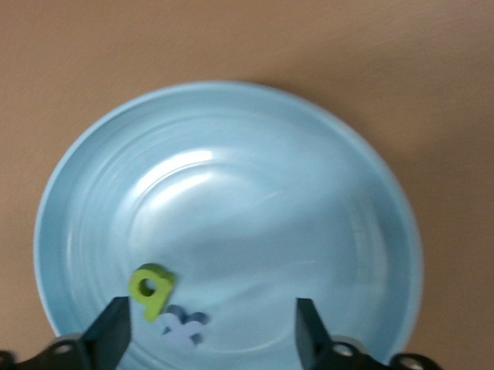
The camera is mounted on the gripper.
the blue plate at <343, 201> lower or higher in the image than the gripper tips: Higher.
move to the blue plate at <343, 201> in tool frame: Right 0.067 metres / up 0.058 metres / forward 0.014 metres.
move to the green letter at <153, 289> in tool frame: Left 0.038 metres / up 0.003 metres / forward 0.036 metres.
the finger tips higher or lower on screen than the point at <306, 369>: Higher.
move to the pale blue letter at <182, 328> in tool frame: Left 0.020 metres / down 0.020 metres / forward 0.032 metres.
